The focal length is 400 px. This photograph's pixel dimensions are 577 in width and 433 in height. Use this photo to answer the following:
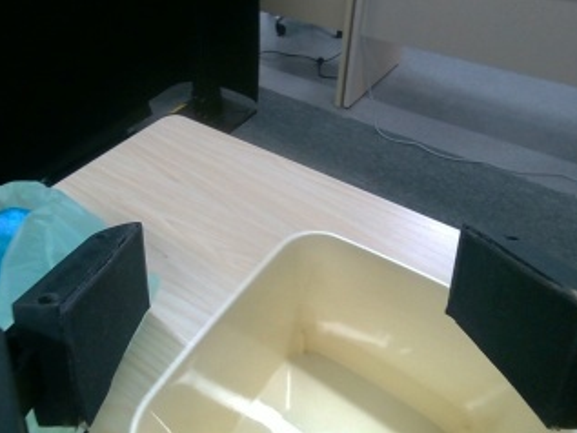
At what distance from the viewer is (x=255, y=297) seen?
22.3cm

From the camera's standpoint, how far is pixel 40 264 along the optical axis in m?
0.227

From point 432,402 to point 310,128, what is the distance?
1.465 metres

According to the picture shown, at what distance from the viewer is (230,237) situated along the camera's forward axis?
424mm

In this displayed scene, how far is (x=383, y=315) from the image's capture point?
0.833ft

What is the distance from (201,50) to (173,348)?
1352mm

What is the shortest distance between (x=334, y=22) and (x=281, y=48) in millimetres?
663

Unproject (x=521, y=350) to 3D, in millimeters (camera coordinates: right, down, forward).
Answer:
(44, 25, 78)

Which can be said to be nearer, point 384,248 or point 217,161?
point 384,248

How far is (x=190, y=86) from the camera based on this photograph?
5.434ft

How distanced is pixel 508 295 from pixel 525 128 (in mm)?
1914

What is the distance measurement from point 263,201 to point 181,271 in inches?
5.10

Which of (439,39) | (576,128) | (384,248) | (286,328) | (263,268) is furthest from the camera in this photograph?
(576,128)

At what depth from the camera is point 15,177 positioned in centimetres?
121.4

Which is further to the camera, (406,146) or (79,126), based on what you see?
(406,146)

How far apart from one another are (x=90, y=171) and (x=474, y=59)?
137.2 centimetres

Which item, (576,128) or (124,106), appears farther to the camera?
(576,128)

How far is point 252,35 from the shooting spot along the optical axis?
1351mm

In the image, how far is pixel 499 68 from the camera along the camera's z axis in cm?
138.2

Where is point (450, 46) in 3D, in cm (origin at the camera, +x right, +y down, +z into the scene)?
(56.7, -59.9, 142.5)

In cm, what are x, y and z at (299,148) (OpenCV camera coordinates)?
(4.0, -26.8, 156.5)

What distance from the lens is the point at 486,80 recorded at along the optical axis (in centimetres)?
197.4

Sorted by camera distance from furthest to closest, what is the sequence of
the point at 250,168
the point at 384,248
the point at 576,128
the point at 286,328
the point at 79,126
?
the point at 576,128, the point at 79,126, the point at 250,168, the point at 384,248, the point at 286,328
